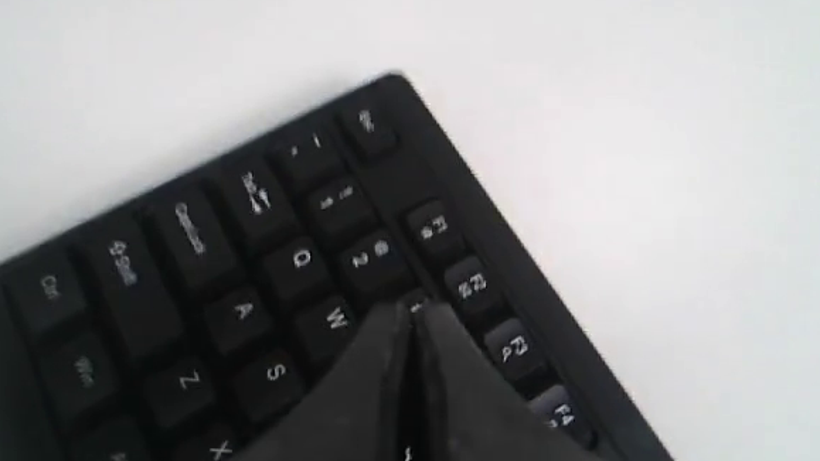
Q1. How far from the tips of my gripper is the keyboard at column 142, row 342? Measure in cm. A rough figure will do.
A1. 9cm

